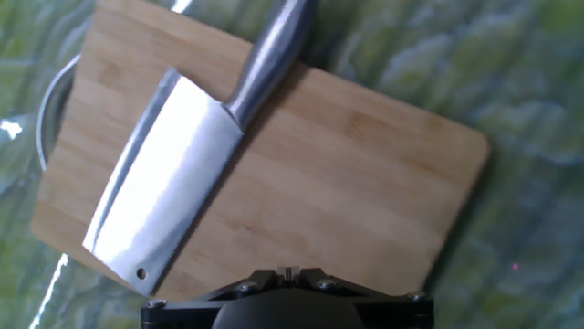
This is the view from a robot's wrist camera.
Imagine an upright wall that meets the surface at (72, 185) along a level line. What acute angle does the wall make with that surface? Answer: 89°
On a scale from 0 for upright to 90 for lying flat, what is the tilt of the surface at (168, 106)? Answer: 82°
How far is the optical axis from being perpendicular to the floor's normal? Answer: 75°
